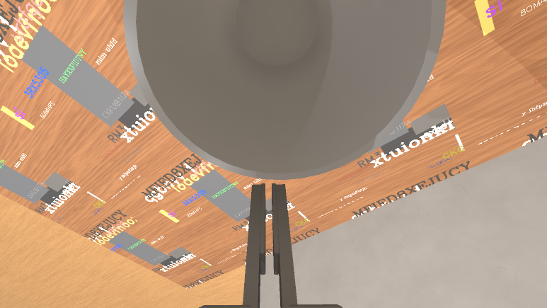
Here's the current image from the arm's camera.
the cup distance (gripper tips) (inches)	3.5
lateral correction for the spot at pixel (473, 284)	right
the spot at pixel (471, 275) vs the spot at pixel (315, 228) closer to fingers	spot at pixel (315, 228)
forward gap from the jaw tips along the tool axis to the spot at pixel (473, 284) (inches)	2.0
